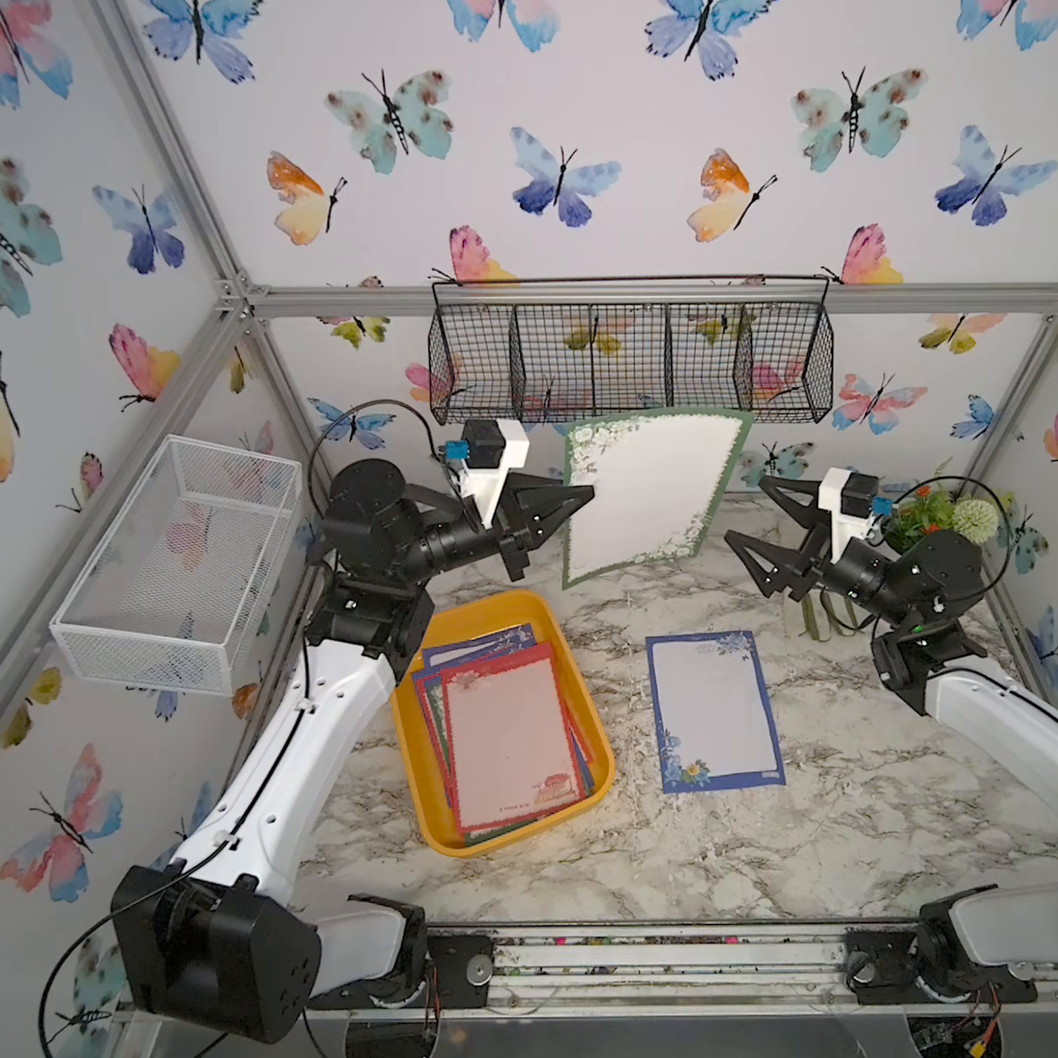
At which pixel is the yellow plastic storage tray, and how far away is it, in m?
(510, 611), 0.999 m
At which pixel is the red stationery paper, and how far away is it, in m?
(502, 711), 1.301 m
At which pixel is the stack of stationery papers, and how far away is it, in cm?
(497, 713), 129.5 cm
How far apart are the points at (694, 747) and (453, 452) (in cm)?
57.9
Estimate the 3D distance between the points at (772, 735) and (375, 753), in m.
0.556
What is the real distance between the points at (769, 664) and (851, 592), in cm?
36.6
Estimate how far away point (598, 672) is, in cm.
100.4
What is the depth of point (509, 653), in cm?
101.0
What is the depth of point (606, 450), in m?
0.591
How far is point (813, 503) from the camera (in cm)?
70.6
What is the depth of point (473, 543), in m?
0.578
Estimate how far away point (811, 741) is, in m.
0.936
